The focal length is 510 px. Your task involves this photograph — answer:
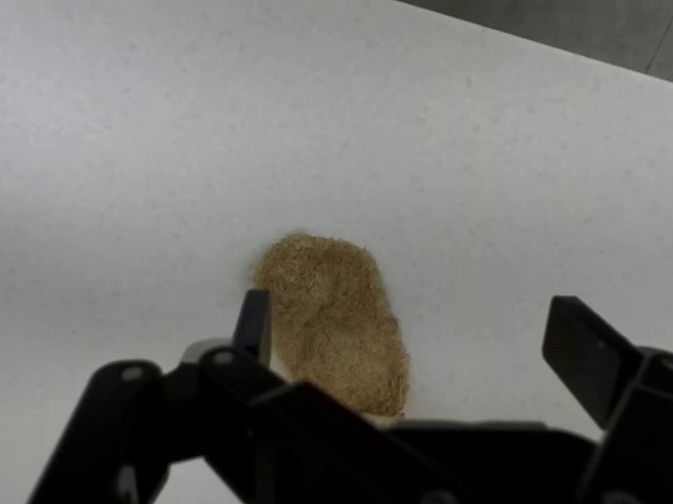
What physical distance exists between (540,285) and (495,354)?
53mm

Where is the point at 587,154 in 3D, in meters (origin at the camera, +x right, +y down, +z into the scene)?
(0.137, -0.054, 0.288)

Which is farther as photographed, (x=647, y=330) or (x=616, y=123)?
(x=647, y=330)

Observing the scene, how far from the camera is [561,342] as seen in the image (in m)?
0.154

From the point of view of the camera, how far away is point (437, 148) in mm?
290

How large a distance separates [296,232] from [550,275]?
15.4cm

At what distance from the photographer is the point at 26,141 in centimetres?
29.7

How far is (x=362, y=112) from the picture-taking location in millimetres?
285

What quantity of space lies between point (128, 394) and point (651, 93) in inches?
11.55

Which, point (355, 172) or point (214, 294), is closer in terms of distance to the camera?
point (355, 172)

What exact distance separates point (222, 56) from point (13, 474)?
350mm

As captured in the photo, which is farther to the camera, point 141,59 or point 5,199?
point 5,199

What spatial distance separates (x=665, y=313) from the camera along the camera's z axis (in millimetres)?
317

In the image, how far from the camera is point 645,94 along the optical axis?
27.7 centimetres

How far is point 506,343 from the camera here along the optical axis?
329mm

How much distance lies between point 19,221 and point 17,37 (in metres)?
0.108

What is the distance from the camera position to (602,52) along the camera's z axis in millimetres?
1124

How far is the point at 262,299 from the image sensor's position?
14.6 cm

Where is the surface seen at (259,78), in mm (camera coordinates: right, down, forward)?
(-42, -95, 281)

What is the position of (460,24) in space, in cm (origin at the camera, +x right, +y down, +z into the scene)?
(6.4, -11.8, 27.0)

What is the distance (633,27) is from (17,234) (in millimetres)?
1228
